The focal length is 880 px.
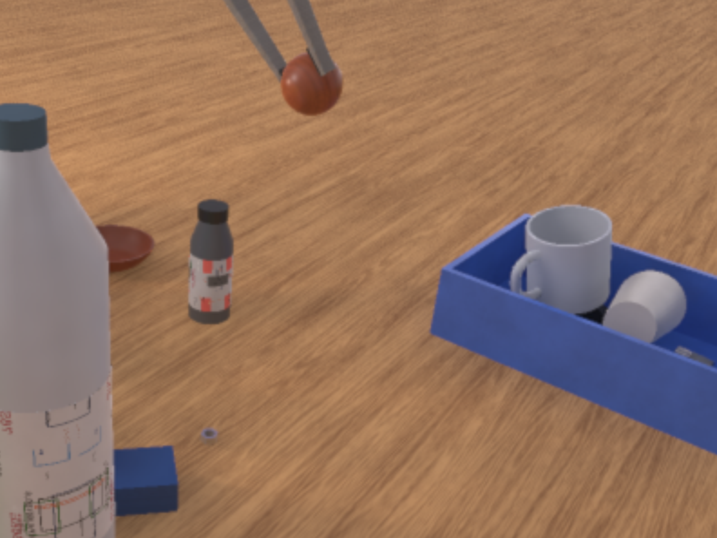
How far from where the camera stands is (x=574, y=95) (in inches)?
72.61

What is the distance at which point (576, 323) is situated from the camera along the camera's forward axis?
0.814 m

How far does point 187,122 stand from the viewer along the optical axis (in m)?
1.430

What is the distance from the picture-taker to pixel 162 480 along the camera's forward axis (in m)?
0.619

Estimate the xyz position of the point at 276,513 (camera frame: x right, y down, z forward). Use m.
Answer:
(-0.061, 0.182, 0.642)

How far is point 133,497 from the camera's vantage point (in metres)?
0.613

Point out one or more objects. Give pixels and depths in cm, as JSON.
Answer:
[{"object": "block", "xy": [145, 480], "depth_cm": 61.7}, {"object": "bottle", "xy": [210, 265], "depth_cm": 84.1}, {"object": "cup", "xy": [647, 307], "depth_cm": 83.5}]

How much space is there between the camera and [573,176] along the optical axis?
1.394 meters

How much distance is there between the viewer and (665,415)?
31.30 inches

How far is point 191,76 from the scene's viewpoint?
1671mm
